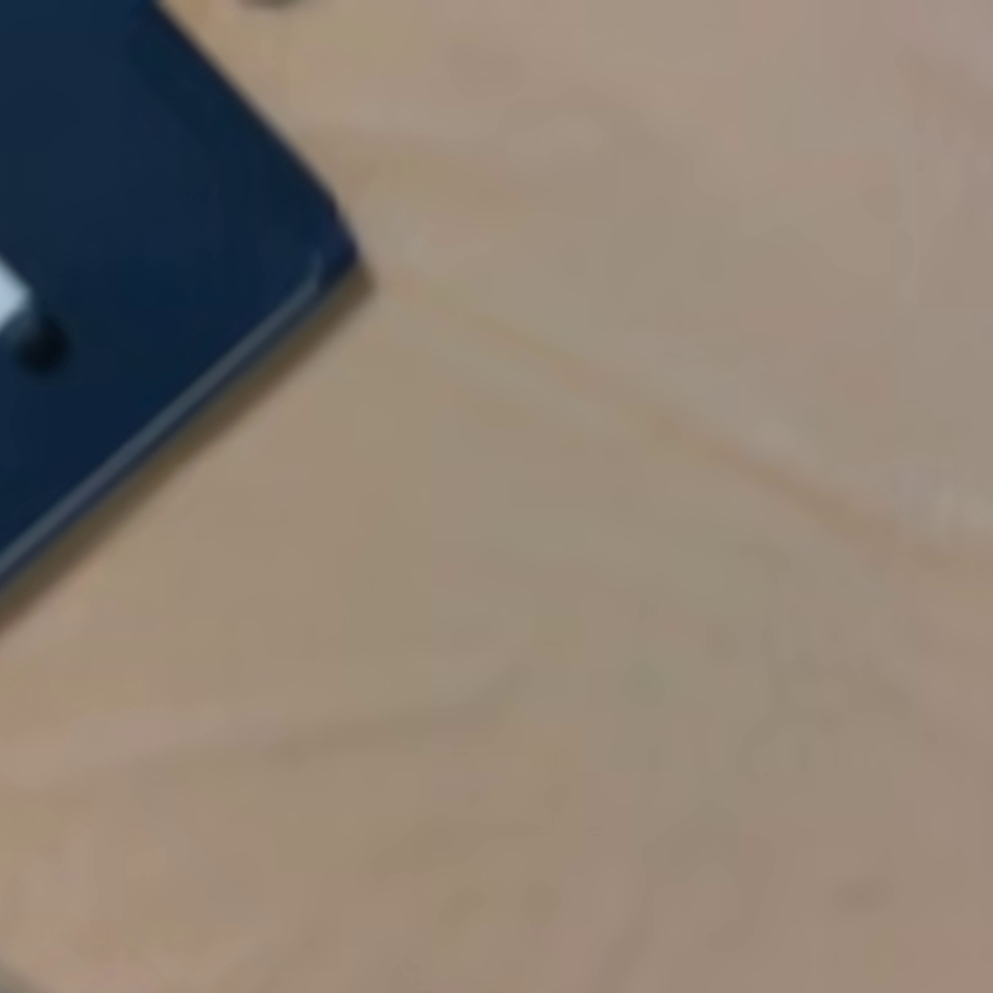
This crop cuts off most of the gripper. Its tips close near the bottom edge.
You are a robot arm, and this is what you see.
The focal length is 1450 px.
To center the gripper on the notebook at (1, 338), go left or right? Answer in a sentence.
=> Horizontally, the notebook at (1, 338) is offset from the gripper to the left.
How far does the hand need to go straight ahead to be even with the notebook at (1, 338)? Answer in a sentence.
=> The fingertips would draw level with the notebook at (1, 338) after a forward move of 27cm.
